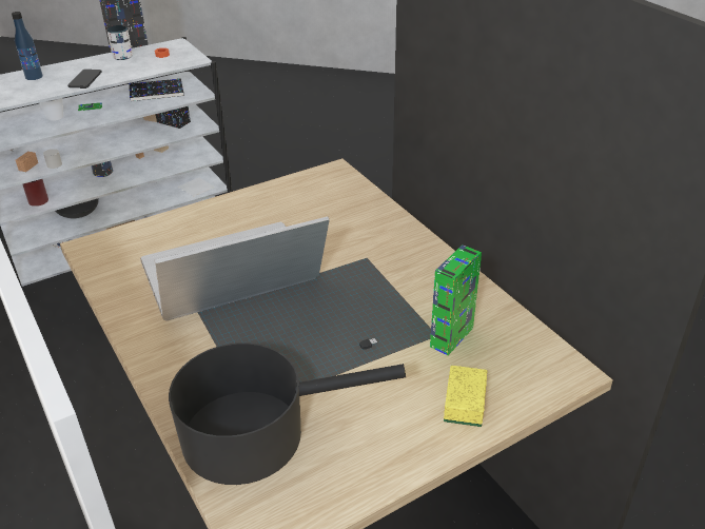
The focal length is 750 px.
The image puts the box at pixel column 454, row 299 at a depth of 4.3 ft.
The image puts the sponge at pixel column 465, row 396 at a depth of 4.1 ft.
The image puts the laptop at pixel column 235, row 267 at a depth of 4.7 ft.
